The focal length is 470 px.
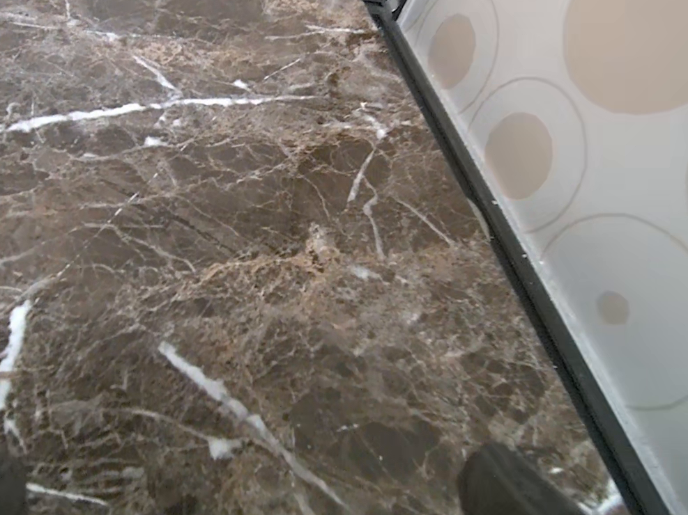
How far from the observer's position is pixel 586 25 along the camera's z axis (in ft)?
1.040

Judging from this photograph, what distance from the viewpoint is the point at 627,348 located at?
0.315 metres

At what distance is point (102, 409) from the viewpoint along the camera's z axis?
159mm

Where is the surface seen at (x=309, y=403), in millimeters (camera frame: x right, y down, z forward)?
(-16, 53, 192)

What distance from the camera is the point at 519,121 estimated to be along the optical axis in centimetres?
36.3

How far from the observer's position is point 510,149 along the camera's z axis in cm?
37.2

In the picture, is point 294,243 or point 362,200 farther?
point 362,200

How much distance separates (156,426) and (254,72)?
20.2 cm

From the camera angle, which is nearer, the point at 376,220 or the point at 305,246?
the point at 305,246

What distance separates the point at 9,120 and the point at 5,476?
181mm

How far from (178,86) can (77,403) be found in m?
0.169

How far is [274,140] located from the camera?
0.842ft

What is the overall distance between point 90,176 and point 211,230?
63 millimetres

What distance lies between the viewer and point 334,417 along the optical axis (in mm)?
194

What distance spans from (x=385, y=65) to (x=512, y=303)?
171mm

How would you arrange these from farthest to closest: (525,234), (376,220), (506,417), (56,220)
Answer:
(525,234), (376,220), (506,417), (56,220)

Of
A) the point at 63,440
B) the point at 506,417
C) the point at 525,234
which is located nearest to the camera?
the point at 63,440

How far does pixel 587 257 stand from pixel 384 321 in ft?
0.550

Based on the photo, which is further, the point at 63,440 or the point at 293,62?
the point at 293,62

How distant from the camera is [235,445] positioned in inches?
6.82

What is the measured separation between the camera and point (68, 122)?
8.22 inches

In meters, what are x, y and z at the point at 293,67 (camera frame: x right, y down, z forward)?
(-0.033, -0.116, 0.296)

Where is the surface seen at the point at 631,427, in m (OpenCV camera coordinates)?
(0.155, 0.086, 0.315)
